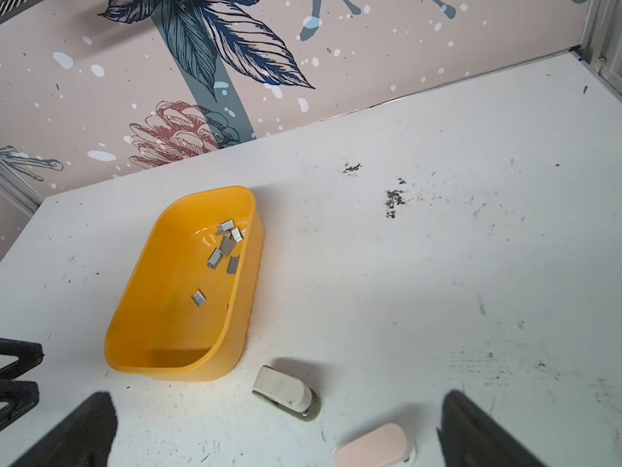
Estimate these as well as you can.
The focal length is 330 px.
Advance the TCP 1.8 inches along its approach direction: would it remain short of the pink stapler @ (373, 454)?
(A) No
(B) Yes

B

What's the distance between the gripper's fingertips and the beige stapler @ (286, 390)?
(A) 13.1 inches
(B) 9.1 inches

B

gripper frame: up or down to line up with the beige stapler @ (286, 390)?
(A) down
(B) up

A

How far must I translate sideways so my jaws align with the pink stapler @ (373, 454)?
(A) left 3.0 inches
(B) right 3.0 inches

B

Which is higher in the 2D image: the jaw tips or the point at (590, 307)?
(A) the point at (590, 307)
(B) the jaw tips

A

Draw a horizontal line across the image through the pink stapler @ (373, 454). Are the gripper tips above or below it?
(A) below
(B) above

B

